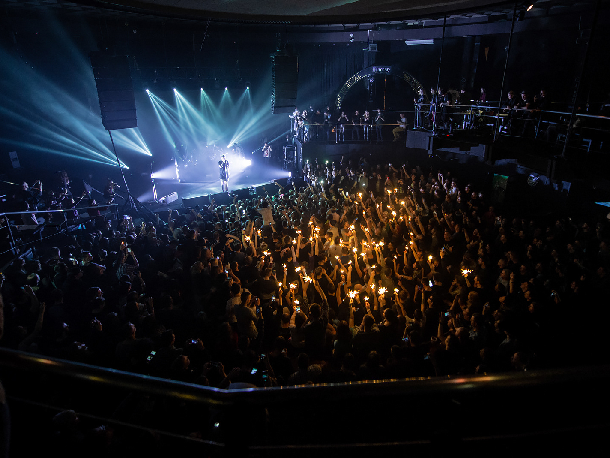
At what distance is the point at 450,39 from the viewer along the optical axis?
1276 centimetres

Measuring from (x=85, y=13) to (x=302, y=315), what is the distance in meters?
12.2

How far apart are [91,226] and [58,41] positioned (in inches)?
299

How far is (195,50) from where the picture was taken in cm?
1481

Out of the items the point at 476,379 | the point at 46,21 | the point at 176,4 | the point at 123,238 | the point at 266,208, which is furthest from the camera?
the point at 46,21

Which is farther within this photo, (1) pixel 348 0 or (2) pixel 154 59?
(2) pixel 154 59

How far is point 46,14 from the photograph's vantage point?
35.9 feet

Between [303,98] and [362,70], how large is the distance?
360cm

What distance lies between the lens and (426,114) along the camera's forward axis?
10783 millimetres

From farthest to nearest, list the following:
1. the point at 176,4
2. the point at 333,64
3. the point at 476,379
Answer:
the point at 333,64 → the point at 176,4 → the point at 476,379

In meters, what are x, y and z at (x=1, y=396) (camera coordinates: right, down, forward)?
(-1.08, 0.60, 1.26)

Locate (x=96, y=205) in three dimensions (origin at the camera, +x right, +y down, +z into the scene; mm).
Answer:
(-5701, -653, 9621)

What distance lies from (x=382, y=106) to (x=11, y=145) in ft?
45.2

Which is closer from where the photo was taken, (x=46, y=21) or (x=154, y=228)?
(x=154, y=228)

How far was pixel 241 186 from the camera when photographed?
14.4 metres

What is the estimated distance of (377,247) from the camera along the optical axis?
5.82 meters

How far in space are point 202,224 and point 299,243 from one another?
2.17 m

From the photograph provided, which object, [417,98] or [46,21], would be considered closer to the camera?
[46,21]

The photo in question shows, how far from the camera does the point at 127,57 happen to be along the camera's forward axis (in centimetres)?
915

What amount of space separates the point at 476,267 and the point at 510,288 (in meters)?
0.53

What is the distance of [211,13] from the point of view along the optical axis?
33.9 feet

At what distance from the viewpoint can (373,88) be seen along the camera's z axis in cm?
1507

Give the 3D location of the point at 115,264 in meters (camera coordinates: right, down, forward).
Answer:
(-3.00, 0.56, 5.55)
